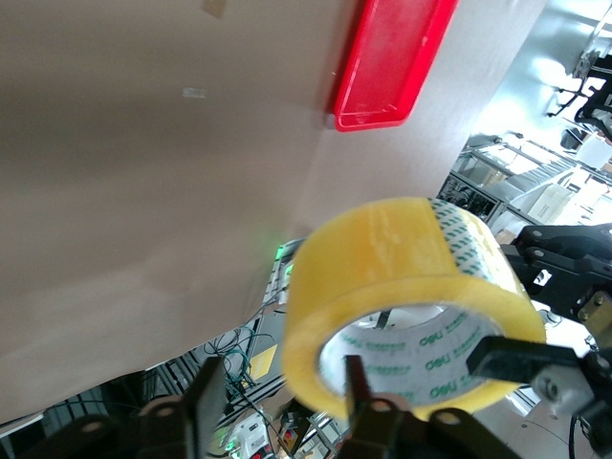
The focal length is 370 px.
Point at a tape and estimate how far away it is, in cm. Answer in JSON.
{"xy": [402, 288], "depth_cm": 18.8}
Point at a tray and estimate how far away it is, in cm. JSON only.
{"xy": [391, 62], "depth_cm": 75.6}
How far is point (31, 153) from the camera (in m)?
0.419
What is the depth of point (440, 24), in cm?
76.8
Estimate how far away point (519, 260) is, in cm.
30.1
